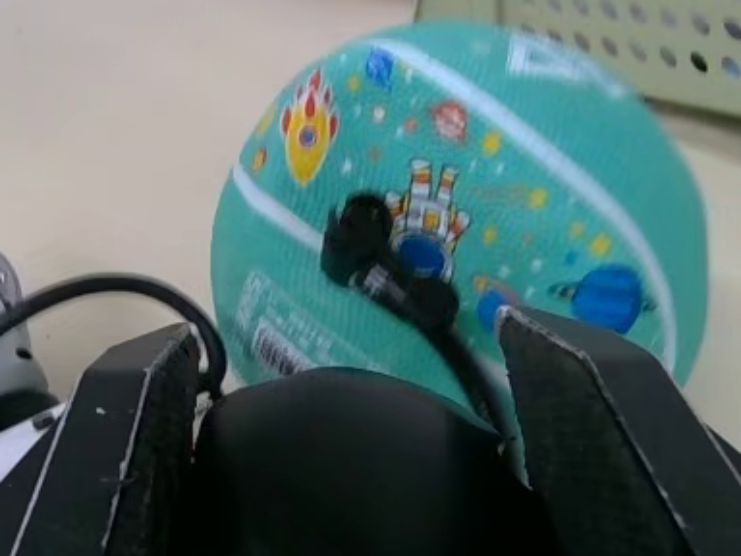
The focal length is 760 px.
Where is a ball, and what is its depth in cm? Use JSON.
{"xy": [529, 176], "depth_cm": 20.7}
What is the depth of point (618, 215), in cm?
21.1
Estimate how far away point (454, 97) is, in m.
0.218
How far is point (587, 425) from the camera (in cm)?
7.2
